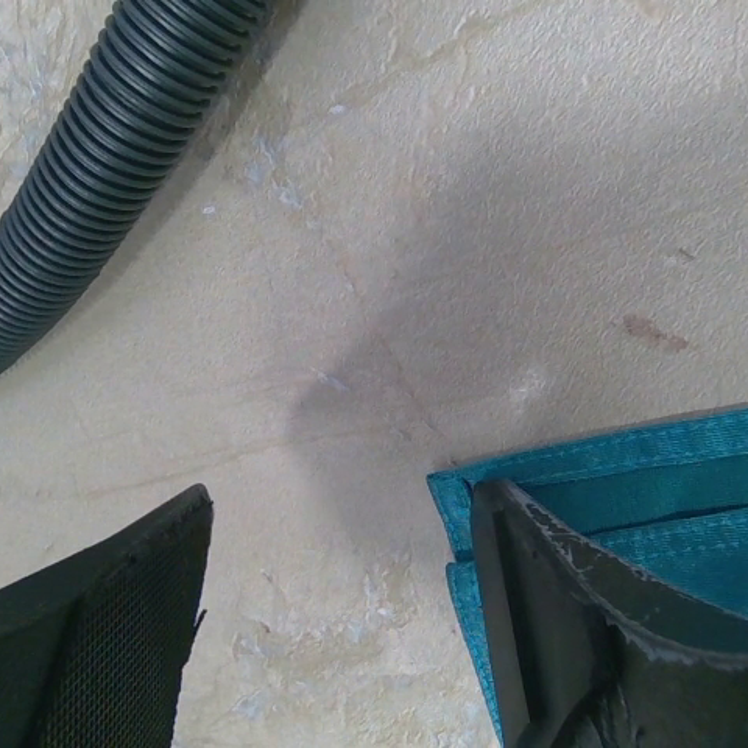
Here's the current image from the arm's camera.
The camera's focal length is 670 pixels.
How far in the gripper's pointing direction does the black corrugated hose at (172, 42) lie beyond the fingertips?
5.6 cm more.

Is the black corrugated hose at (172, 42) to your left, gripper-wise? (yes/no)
Yes.

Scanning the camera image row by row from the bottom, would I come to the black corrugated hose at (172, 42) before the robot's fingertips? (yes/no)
No.

